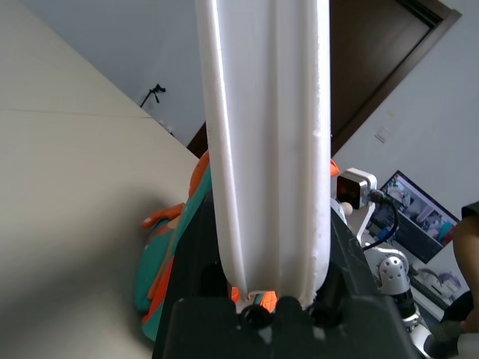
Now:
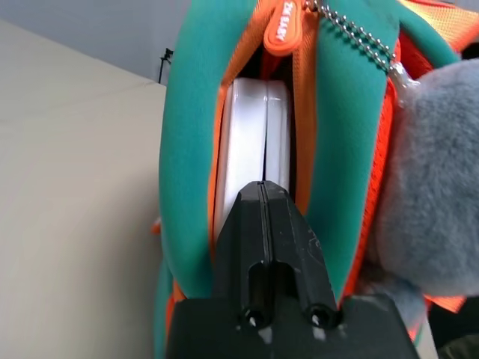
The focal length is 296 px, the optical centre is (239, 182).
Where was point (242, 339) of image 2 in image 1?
on the gripper
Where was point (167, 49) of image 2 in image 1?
[158, 85]
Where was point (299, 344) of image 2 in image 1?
on the gripper
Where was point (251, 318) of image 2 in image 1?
on the gripper
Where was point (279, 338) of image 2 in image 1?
on the gripper
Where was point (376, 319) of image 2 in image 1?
on the gripper
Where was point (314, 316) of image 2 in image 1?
on the gripper
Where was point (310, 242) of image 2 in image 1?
on the gripper
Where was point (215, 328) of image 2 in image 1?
on the gripper
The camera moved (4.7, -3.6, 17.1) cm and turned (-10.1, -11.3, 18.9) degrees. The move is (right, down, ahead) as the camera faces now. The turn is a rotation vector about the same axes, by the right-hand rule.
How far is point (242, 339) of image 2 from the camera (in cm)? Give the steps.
Same point in image 1: it moves with the camera, so can't triangulate
Depth ≈ 5.7 cm
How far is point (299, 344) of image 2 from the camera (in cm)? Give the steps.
Same point in image 1: it moves with the camera, so can't triangulate
Depth ≈ 5.5 cm
